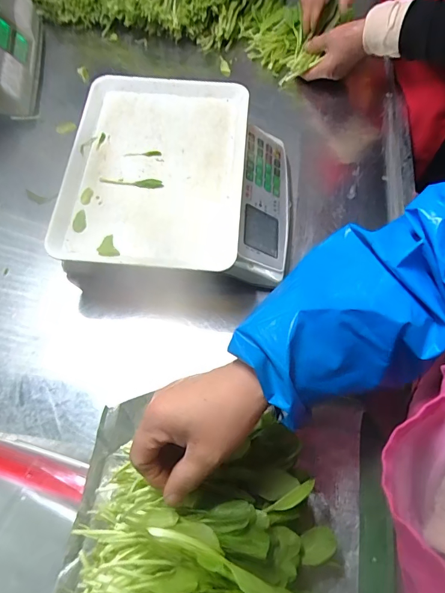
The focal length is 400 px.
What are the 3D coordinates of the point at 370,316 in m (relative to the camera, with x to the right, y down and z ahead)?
(0.109, 0.014, 0.296)

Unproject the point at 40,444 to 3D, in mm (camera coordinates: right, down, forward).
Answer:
(-199, 161, 442)

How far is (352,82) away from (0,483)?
804mm

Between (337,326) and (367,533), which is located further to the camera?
(367,533)

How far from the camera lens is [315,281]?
0.328 m

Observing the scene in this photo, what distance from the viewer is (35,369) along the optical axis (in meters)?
0.478

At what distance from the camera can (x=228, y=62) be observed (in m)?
0.658

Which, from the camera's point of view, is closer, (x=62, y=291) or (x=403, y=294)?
(x=403, y=294)

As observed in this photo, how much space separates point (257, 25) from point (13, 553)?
2.634 feet

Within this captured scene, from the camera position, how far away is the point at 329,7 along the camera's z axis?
628mm

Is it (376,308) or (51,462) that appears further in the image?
(51,462)

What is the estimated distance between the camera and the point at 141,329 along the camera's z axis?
527 mm

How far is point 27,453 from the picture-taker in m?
0.436

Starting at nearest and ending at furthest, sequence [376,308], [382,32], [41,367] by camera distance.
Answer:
1. [376,308]
2. [41,367]
3. [382,32]

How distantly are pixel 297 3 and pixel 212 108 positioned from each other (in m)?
0.289

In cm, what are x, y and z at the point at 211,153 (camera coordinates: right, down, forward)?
(-1.3, -17.7, 50.1)

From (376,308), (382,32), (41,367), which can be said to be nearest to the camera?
(376,308)

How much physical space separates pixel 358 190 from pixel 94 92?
381 millimetres

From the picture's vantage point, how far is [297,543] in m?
0.347

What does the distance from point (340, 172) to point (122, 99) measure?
32.7 cm

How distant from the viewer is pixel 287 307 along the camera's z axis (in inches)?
12.14

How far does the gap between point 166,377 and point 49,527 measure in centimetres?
19.6

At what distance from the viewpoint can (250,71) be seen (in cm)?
66.5
